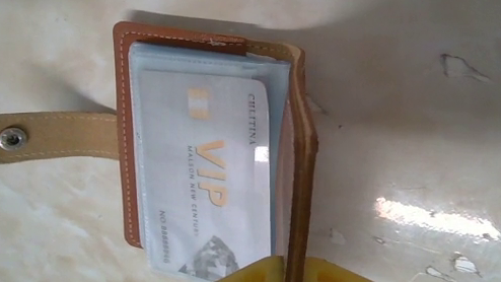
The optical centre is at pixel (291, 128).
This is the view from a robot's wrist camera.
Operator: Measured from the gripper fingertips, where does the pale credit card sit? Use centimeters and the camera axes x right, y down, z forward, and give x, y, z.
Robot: (-3.3, -3.7, 5.1)
